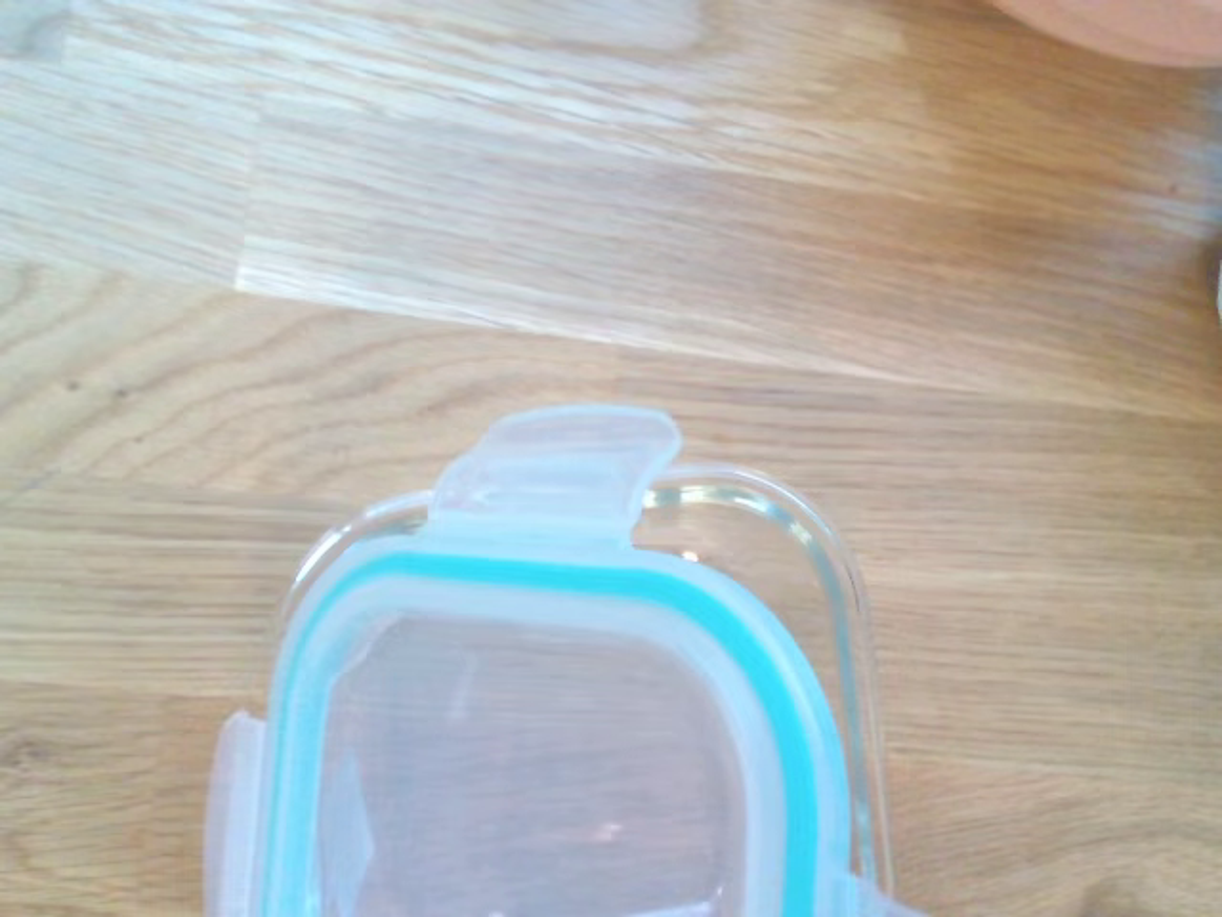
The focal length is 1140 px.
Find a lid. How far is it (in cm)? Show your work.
Position in the image: (537, 715)
Opposite edges: (277, 661), (860, 661)
Size in the image = 860 - 277 = 583 px
True size: about 15.1 cm
Depth = focal length * true size / size in the image = 1140 * 15.1 / 583 = 29.5 cm
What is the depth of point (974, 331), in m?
0.321
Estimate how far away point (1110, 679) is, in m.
0.318
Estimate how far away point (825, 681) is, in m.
0.306
